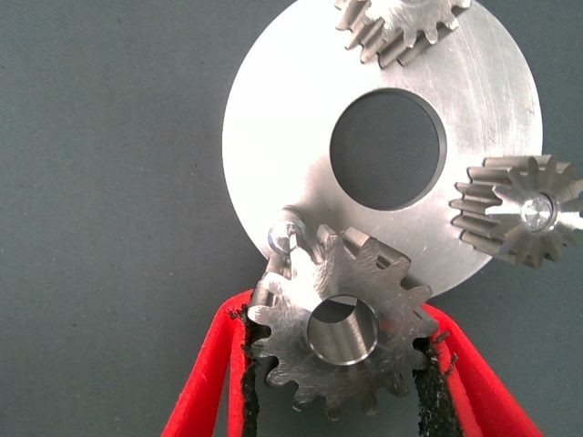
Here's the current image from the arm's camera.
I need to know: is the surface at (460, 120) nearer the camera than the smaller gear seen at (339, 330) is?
no
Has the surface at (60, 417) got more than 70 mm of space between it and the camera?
yes
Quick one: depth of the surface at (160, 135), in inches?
5.8
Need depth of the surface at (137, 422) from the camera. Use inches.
6.7
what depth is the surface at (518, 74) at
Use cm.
15.3
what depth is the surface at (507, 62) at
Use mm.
152
